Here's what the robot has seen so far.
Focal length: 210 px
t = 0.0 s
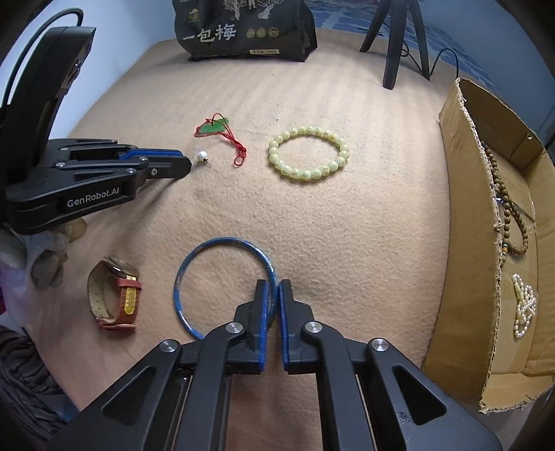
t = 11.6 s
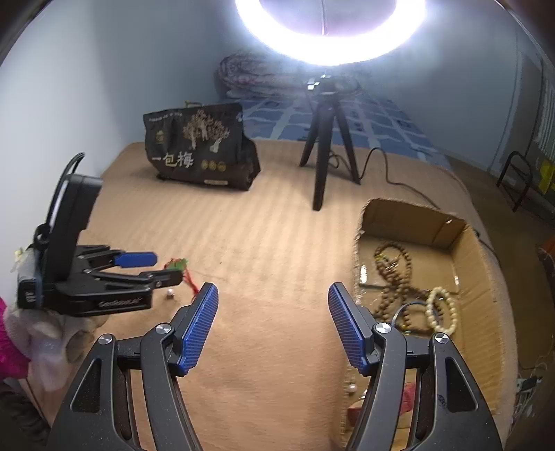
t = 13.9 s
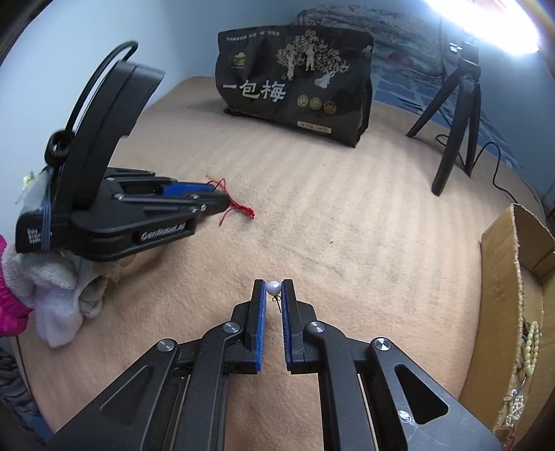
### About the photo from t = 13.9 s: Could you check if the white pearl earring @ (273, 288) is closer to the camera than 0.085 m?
No

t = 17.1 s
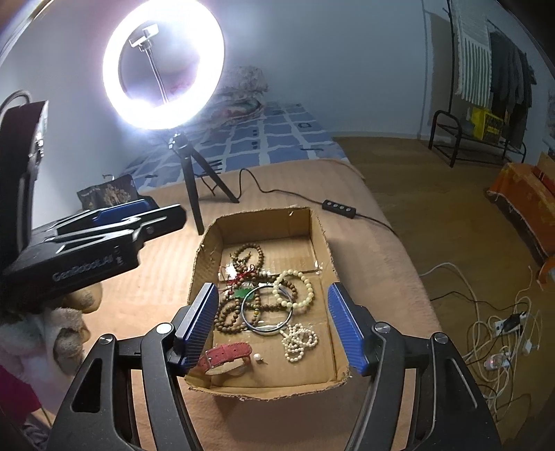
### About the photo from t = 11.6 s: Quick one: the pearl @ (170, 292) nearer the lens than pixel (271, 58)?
Yes

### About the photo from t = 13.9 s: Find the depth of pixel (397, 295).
Close to 0.137 m.

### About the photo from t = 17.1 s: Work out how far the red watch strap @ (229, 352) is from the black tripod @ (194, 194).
approx 0.312 m

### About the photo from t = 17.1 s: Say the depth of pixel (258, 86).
The depth is 0.899 m.

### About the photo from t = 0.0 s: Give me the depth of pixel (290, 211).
That's 0.142 m.

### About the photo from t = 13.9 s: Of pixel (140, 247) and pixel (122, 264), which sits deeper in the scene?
The more distant is pixel (122, 264).

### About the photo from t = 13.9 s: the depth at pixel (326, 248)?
Roughly 0.166 m.

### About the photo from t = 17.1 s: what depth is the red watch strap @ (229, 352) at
It's about 0.188 m away.

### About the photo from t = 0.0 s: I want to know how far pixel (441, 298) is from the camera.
Somewhere near 0.105 m.

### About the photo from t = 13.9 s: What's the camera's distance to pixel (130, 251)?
Its depth is about 0.096 m.

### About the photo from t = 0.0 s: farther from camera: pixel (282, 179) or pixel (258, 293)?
Pixel (282, 179) is further away.

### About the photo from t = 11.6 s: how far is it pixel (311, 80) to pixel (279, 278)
Close to 0.281 m.

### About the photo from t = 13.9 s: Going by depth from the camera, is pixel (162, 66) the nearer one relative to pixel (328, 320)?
No

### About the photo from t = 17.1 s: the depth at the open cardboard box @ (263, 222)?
0.354 m from the camera.

